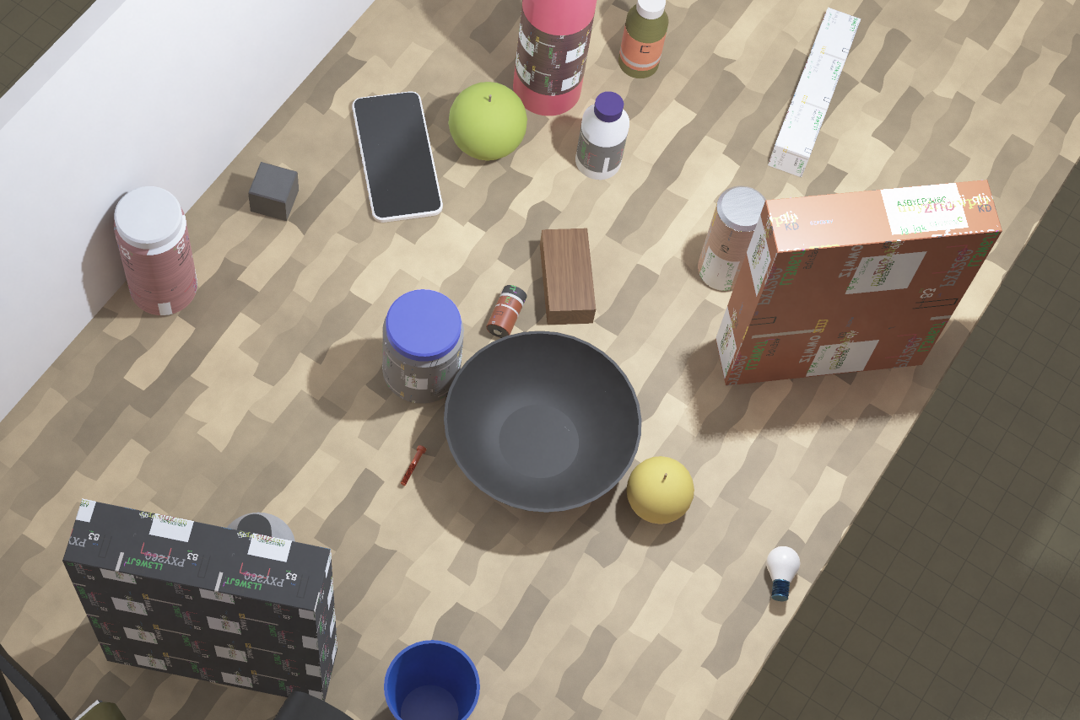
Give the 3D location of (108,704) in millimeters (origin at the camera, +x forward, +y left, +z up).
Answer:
(1587, 366, -292)

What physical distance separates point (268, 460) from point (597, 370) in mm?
340

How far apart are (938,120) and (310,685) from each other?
95.2 centimetres

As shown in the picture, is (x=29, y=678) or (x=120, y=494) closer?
(x=29, y=678)

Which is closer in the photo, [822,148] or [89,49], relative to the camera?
[89,49]

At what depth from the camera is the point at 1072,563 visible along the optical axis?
272.8 cm

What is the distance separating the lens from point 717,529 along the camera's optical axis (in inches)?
73.34

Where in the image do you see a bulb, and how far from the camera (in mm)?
(782,571), 1819 mm

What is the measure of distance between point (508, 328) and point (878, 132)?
0.494 meters

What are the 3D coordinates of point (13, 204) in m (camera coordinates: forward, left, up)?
(1.632, 0.459, 0.136)

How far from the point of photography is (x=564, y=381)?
1.904m

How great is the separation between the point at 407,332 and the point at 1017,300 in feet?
4.618

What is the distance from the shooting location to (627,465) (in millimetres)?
1823

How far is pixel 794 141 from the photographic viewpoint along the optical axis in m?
2.020

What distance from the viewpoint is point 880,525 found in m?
2.730

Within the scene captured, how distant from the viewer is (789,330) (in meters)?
1.832

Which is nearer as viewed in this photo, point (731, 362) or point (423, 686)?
point (423, 686)

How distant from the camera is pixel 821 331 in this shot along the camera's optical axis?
1.847m
